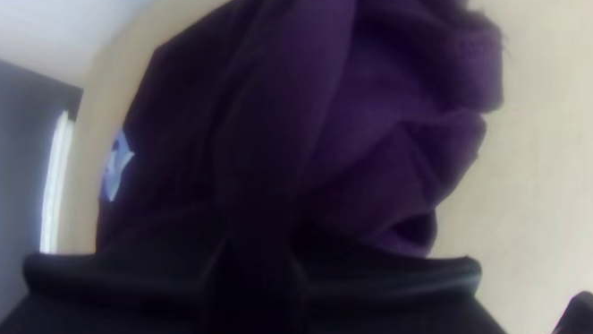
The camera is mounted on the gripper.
The point at x=48, y=113 and the point at x=91, y=51: which one is nearer to the camera?
The point at x=91, y=51, by the look of it.
The point at x=4, y=114 and the point at x=501, y=83: which one is nearer to the camera?
The point at x=501, y=83, by the look of it.
The point at x=477, y=120 and the point at x=64, y=293: which one is nearer to the camera?
The point at x=64, y=293, by the look of it.
Any idea how far the point at x=48, y=113 is from the point at x=501, y=83?
It comes to 1682 mm.
How far apart, point to point, are the point at x=91, y=51 and the point at x=64, y=293?
Roughly 1119 mm.
